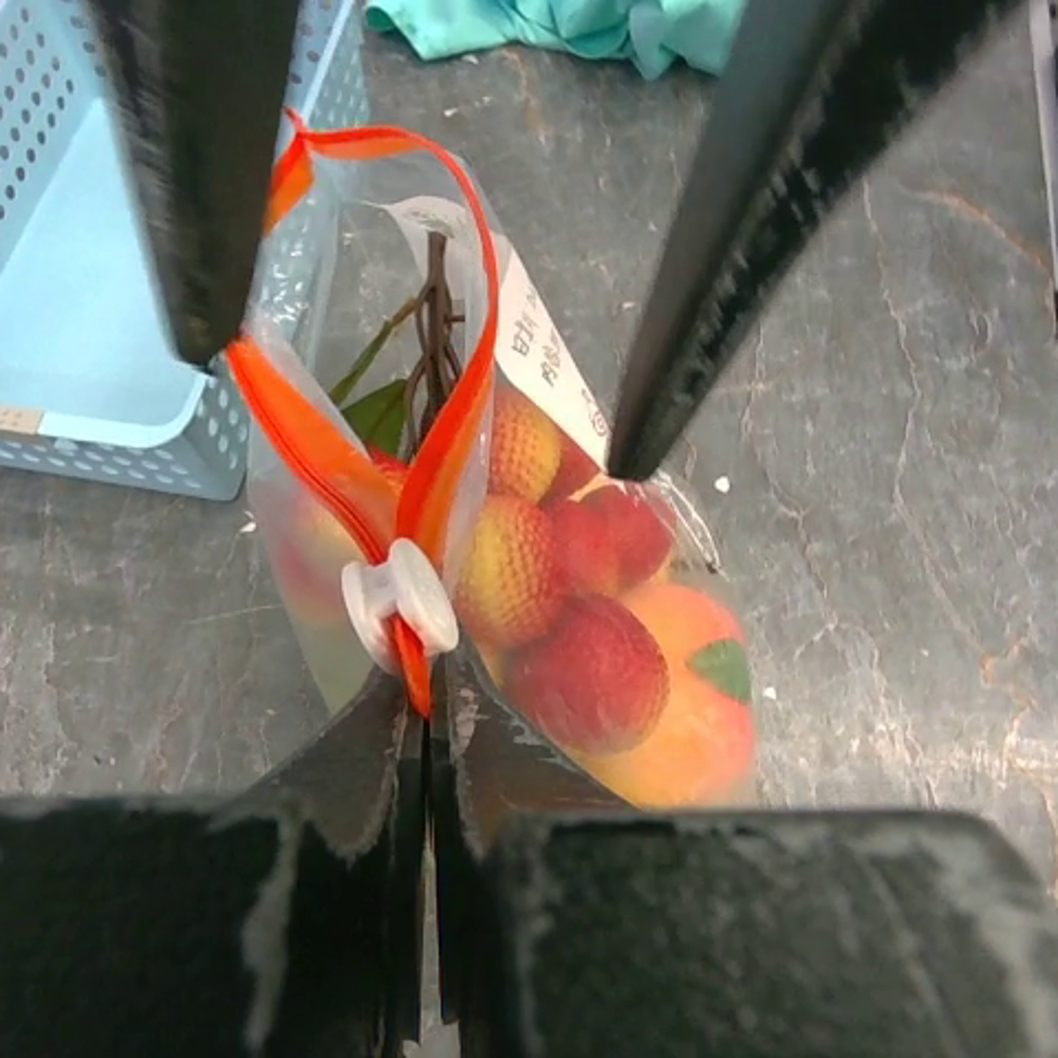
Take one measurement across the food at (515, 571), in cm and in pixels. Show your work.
Physical span ≈ 3.5 cm
Edge pixels: (493, 646), (534, 509)
Apparent span = √((534 - 493)² + (646 - 509)²) = 143 px
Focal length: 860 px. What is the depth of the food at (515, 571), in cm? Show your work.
Depth = focal length · physical span / apparent span = 860 · 3.5 / 143 = 21.0 cm
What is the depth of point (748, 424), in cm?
40.9
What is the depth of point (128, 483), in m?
0.43
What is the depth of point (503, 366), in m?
0.20
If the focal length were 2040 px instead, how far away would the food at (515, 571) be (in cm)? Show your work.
Depth = focal length · physical span / apparent span = 2040 · 3.5 / 143 = 49.9 cm
